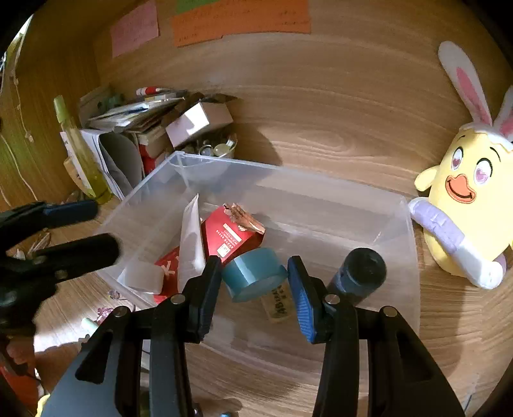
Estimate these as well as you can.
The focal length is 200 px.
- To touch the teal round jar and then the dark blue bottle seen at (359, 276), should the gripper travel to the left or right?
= right
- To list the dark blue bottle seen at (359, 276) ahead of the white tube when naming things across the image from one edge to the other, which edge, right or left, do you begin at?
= right
